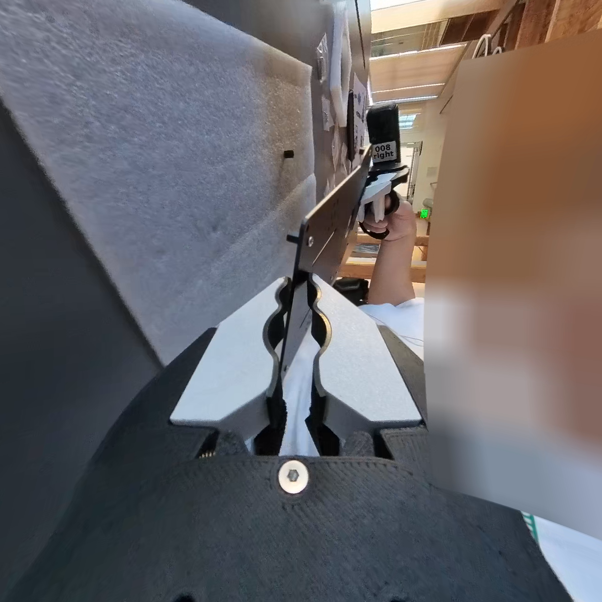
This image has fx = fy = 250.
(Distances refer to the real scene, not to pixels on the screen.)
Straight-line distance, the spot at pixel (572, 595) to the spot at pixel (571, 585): 0.6 cm.
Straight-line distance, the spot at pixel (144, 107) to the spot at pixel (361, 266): 305.7 cm.
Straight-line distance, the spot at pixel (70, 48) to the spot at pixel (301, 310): 14.0 cm.
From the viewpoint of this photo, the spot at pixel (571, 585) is 18.2 cm away.
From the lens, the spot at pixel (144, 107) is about 9.9 cm away.
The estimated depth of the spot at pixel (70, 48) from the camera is 7.5 cm.
